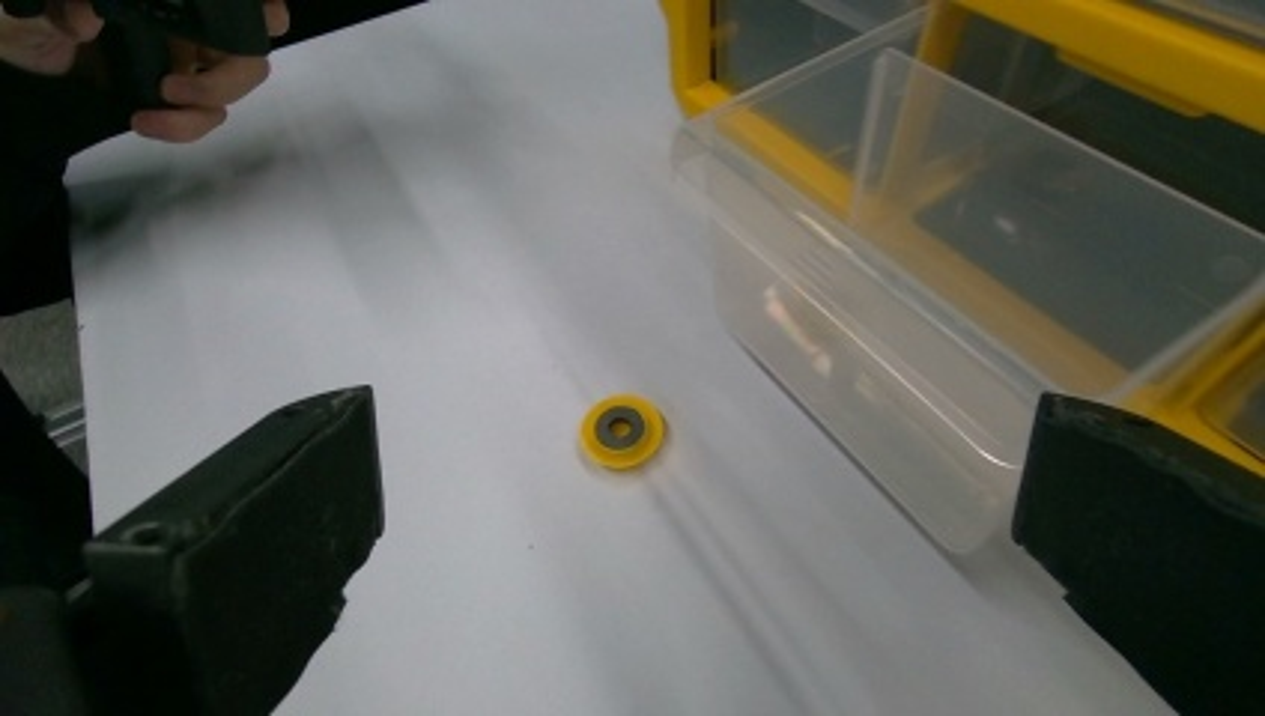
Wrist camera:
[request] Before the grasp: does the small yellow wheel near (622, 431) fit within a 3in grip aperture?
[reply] yes
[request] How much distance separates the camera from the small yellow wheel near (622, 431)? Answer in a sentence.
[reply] From where the picture was taken, the small yellow wheel near (622, 431) is about 23.5cm away.
